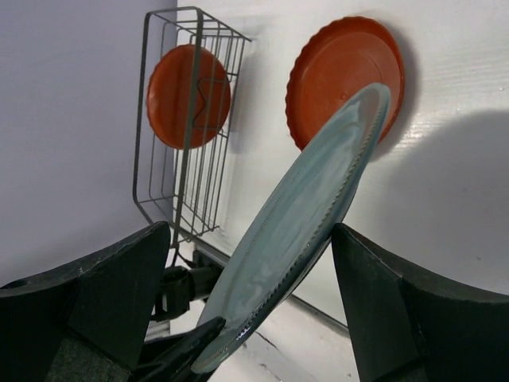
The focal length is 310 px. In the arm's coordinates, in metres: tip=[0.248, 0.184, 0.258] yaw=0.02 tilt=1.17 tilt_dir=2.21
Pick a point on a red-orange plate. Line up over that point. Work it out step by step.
Red-orange plate: pixel (354, 53)
Where the gripper would land: (462, 206)
Gap right in the image ≈ -0.114 m
Gap up in the image ≈ 0.175 m
Image right, in the arm's axes = (cos(yaw), sin(yaw)) = (cos(0.02), sin(0.02)) = (1.000, 0.020)
Image up, in the arm's axes = (-sin(yaw), cos(yaw)) = (-0.020, 1.000)
Move = gap right × image right + gap up × image up = -0.114 × (1.000, 0.020) + 0.175 × (-0.020, 1.000) = (-0.118, 0.173) m
New position = tip + move = (0.248, 0.184) + (-0.118, 0.173) = (0.130, 0.357) m
Length of the move = √((-0.118)² + 0.173²) = 0.209 m
Lined up to begin with (within 0.02 m)? 0.209 ≥ 0.02, so no
